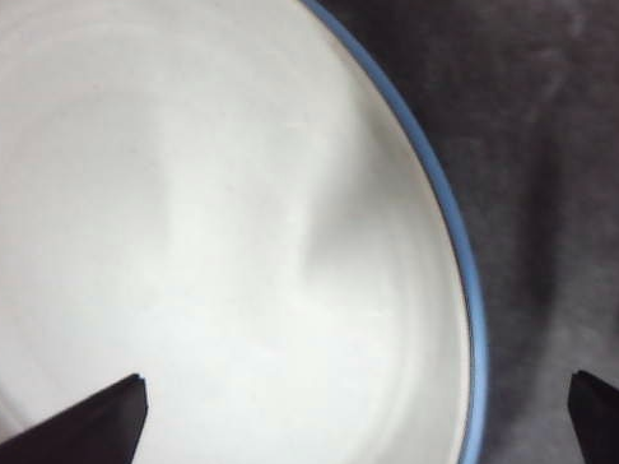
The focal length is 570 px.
aim check on the white plate near column 194, row 203, tolerance 3 cm
Answer: No.
Compute the depth of the blue plate near column 455, row 256 in camera coordinates. I need it in cm.
Answer: Approximately 14.1 cm.
To line the tool tip up with the blue plate near column 455, row 256, do you move up or down in the image?
Answer: Up.
